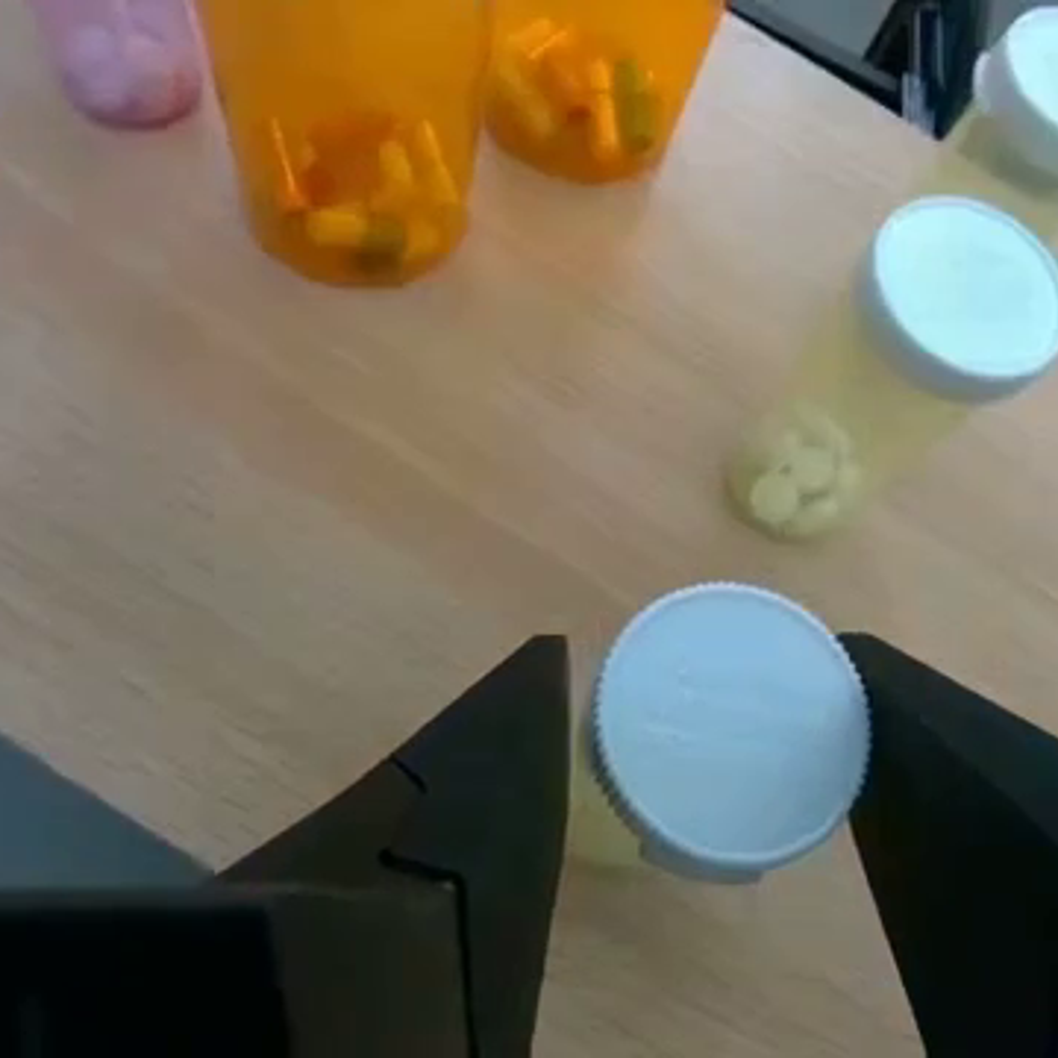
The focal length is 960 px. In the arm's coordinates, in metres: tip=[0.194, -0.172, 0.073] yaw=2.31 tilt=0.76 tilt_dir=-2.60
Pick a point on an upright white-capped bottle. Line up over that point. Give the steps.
Upright white-capped bottle: at (724, 724)
Going straight down, the gripper lands at: (729, 692)
Error right in the picture ≈ -0.005 m
Error up in the picture ≈ -0.007 m
Picture right, in the arm's axes = (cos(yaw), sin(yaw)) = (cos(2.31), sin(2.31)) = (-0.674, 0.739)
Picture up, in the arm's axes = (-sin(yaw), cos(yaw)) = (-0.739, -0.674)
Move = error right × picture right + error up × picture up = -0.005 × (-0.674, 0.739) + (-0.007) × (-0.739, -0.674) = (0.009, 0.001) m
Target = tip + move = (0.194, -0.172) + (0.009, 0.001) = (0.203, -0.171) m
Length of the move = √(0.009² + 0.001²) = 0.009 m
Lined up already (within 0.02 m)? 0.009 < 0.02, so yes
